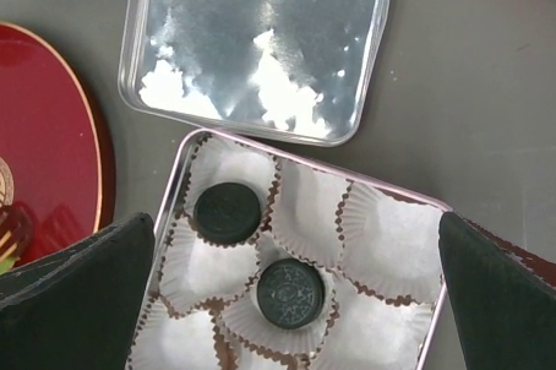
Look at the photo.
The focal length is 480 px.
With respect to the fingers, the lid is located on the left.
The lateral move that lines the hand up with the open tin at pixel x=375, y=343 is five centimetres to the right.
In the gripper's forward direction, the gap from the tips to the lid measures twenty-two centimetres.
